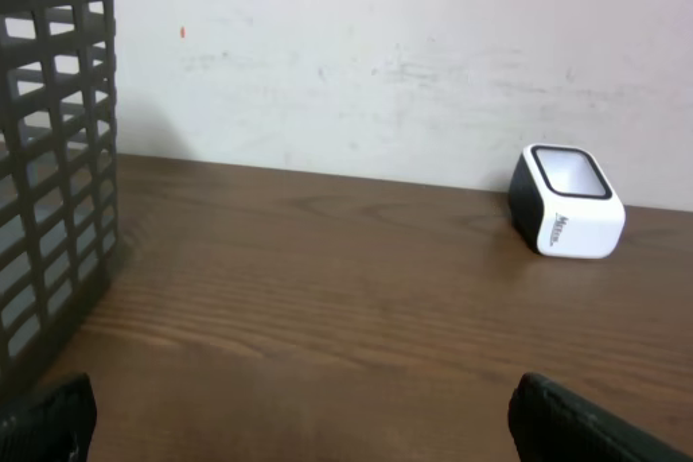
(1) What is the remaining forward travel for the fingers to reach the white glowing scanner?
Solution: About 0.340 m
